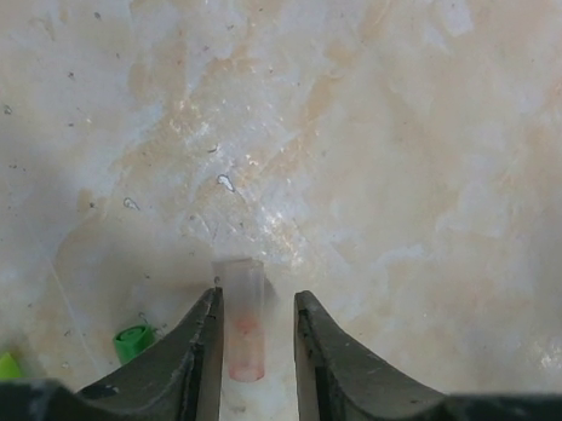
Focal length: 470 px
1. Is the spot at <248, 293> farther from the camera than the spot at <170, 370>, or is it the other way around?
the spot at <248, 293>
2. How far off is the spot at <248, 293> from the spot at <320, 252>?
approximately 29 millimetres
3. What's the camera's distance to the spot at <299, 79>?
approximately 157 millimetres
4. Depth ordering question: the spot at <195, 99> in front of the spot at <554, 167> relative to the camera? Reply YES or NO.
YES
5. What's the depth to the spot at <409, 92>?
approximately 173 millimetres
